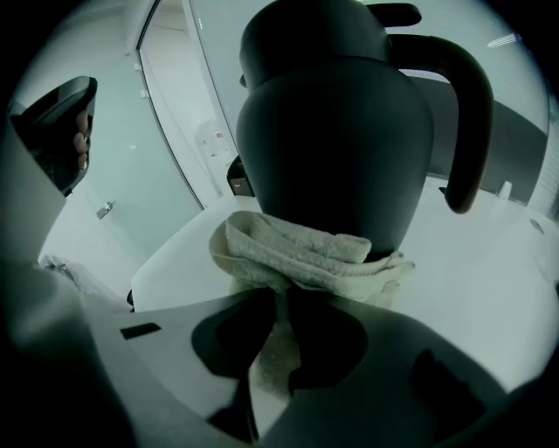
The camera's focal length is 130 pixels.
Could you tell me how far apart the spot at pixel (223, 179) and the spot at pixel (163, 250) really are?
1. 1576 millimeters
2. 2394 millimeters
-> 1.
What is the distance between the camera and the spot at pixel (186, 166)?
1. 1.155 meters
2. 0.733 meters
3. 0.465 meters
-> 1.
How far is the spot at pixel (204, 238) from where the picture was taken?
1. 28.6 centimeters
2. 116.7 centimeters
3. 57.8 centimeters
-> 1.
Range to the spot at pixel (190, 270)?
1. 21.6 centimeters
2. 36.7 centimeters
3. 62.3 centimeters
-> 1.
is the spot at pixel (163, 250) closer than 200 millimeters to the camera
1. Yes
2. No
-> 2.
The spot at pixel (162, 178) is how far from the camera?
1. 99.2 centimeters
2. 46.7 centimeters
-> 1.
